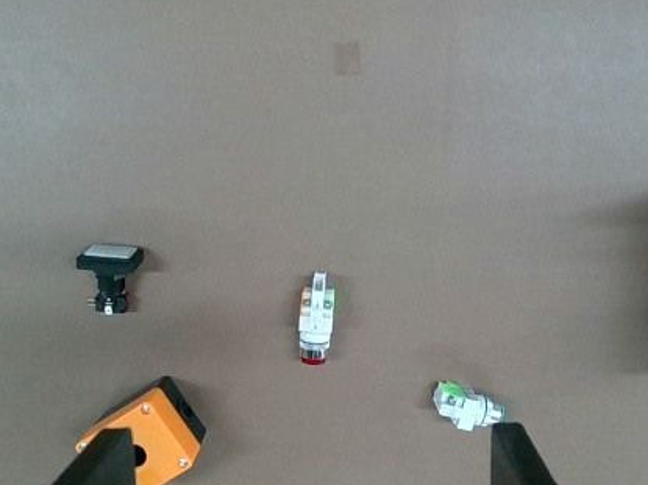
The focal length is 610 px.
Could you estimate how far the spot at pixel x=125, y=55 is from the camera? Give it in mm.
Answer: 548 mm
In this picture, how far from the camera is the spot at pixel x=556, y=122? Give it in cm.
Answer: 55.1 cm
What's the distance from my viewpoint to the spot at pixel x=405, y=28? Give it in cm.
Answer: 54.0 cm
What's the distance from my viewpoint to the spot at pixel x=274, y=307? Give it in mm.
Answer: 586 mm
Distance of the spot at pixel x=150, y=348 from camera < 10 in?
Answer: no
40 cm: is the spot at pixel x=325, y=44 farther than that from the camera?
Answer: yes
